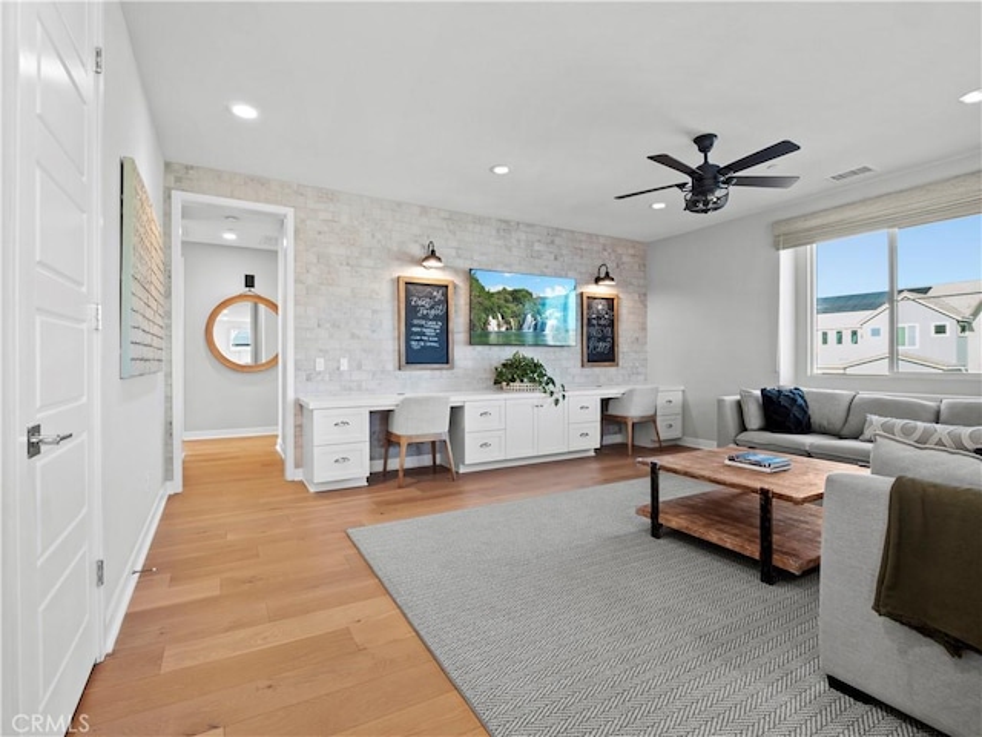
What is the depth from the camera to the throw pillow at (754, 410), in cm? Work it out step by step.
Edges: (749, 389), (755, 430)
Actual size parallel to the image plane ≈ 39.3 cm
Apparent size = √((755 - 749)² + (430 - 389)²) = 41 px
Focal length ≈ 500 px
Distance from the camera = focal length · actual size / apparent size = 500 · 39.3 / 41 = 479.3 cm
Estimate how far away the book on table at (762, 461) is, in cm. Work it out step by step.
Edges: (726, 456), (790, 468)
Actual size parallel to the image plane ≈ 37.2 cm
Apparent size = √((790 - 726)² + (468 - 456)²) = 65 px
Distance from the camera = focal length · actual size / apparent size = 500 · 37.2 / 65 = 286.2 cm
